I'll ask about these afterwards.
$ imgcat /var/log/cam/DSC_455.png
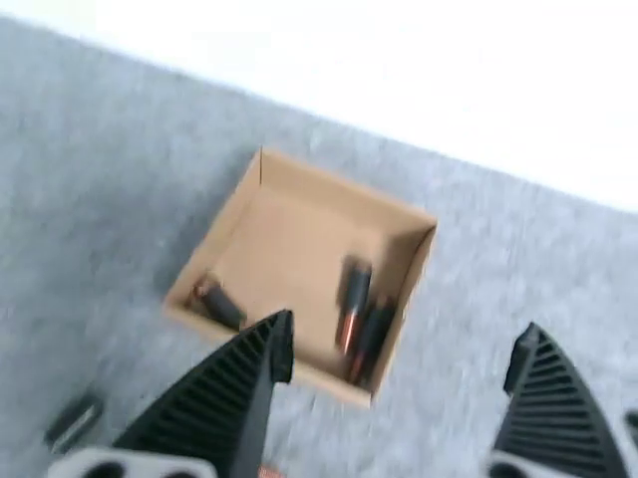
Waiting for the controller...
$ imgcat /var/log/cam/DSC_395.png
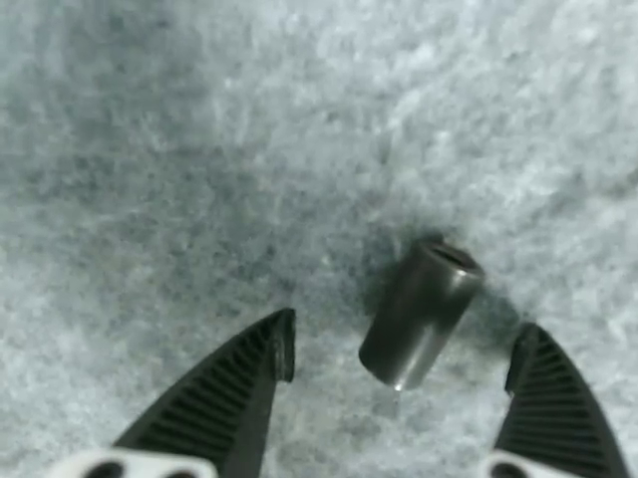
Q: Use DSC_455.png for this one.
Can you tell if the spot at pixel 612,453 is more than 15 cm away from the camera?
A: no
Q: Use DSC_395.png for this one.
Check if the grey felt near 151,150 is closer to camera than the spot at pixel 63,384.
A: yes
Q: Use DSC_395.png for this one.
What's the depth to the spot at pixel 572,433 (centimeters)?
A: I'd say 8.2 cm.
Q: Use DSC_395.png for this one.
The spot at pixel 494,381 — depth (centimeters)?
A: Estimated at 12.1 cm.
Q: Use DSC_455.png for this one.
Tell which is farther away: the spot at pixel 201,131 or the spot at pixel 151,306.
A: Farther: the spot at pixel 201,131
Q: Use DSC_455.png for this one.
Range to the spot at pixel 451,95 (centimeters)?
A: Close to 38.0 cm.
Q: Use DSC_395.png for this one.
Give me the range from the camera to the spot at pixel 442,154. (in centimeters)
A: About 10.9 cm from the camera.
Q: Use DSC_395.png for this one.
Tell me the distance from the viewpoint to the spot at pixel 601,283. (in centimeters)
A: About 11.1 cm from the camera.
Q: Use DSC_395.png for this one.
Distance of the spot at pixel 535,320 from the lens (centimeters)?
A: I'd say 11.6 cm.
